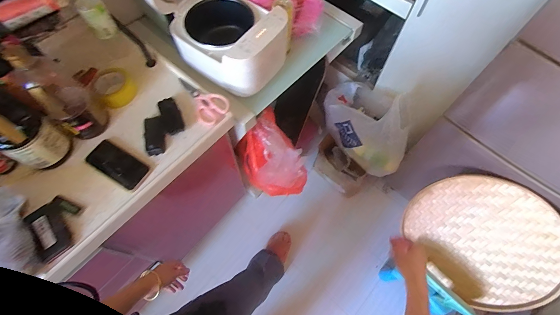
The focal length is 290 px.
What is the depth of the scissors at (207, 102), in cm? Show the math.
Opposite edges: (180, 82), (229, 103)
Real size parallel to the image plane: about 14.7 cm
Size in the image = sqrt((229 - 180)^2 + (103 - 82)^2) = 53 px
Depth = focal length * real size / size in the image = 290 * 14.7 / 53 = 80.4 cm
